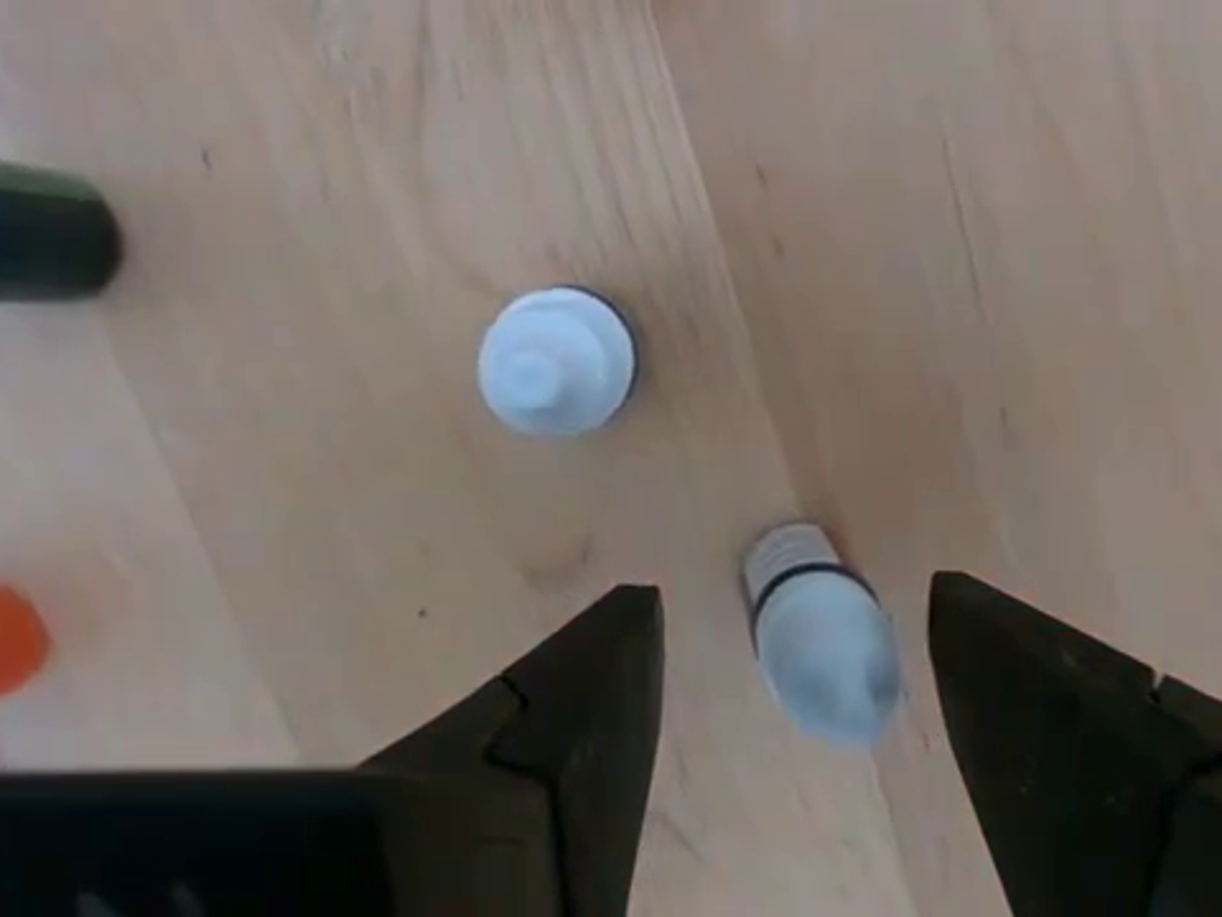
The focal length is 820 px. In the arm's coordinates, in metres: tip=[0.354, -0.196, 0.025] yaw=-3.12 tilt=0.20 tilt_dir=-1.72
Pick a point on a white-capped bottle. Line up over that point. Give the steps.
White-capped bottle: at (818, 640)
Where the gripper would land: (798, 604)
Offset right in the image ~ 0.001 m
Offset up in the image ~ 0.000 m
Image right, in the arm's axes = (cos(yaw), sin(yaw)) = (cos(-3.12), sin(-3.12)) = (-1.000, -0.022)
Image up, in the arm's axes = (-sin(yaw), cos(yaw)) = (0.022, -1.000)
Move = offset right * image right + offset up * image up = 0.001 * (-1.000, -0.022) + 0.000 * (0.022, -1.000) = (-0.001, 0.000) m
New position = tip + move = (0.354, -0.196) + (-0.001, 0.000) = (0.353, -0.196) m
Distance to move = sqrt((-0.001)**2 + 0.000**2) = 0.001 m
Already lined up (within 0.02 m)? 0.001 < 0.02, so yes
